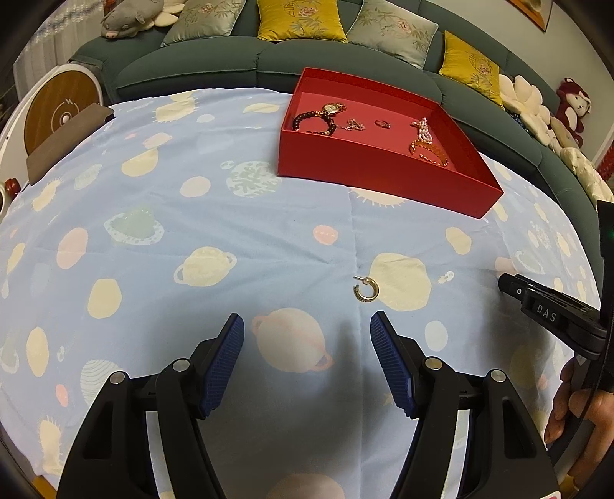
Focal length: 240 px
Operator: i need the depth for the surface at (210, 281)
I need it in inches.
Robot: 5.9 in
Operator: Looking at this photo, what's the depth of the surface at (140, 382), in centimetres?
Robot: 6.6 cm
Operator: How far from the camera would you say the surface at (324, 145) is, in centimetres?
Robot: 17.7 cm
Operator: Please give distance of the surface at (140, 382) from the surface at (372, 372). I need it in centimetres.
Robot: 12.8 cm
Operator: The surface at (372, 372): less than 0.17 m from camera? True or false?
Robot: True
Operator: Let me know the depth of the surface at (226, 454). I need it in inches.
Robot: 3.8 in
